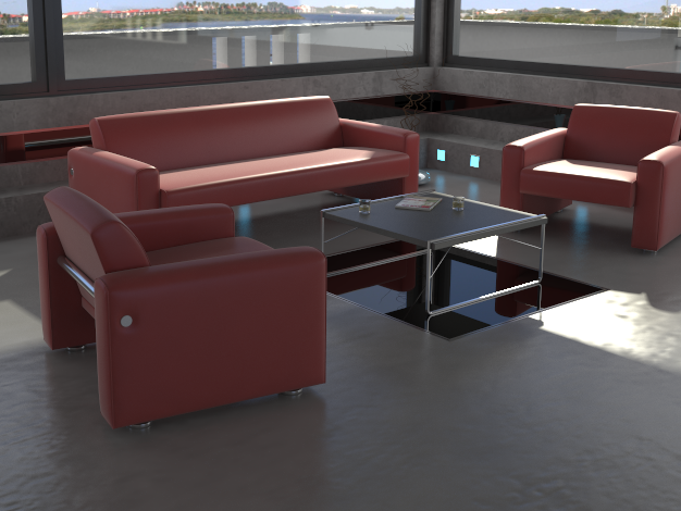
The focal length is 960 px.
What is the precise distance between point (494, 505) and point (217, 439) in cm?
115

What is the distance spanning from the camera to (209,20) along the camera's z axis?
826 cm

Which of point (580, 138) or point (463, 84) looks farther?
point (463, 84)

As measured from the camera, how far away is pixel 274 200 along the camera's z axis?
325 inches

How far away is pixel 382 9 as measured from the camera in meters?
9.55

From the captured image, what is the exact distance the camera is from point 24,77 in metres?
7.27

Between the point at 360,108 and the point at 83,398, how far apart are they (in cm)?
568

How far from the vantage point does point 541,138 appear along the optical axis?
7.40 meters

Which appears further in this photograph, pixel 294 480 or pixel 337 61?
pixel 337 61

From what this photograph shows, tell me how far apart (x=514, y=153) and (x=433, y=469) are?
3.79 meters

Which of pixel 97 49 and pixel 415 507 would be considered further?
pixel 97 49

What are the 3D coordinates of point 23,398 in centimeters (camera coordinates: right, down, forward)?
(-144, 65, 433)

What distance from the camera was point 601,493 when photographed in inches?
146

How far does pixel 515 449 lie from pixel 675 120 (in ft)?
13.6

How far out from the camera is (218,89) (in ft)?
27.2

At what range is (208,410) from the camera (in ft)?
14.0

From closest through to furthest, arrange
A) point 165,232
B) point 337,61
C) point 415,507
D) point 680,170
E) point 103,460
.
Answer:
point 415,507, point 103,460, point 165,232, point 680,170, point 337,61

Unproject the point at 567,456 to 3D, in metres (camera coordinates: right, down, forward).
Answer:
(0.89, 0.79, 3.97)

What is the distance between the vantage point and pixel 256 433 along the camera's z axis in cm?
407

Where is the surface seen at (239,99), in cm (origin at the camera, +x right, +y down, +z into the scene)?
(-89, -139, 847)

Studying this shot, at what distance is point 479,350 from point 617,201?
7.35 ft

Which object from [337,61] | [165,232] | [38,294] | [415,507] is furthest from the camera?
[337,61]

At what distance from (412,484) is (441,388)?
2.96ft
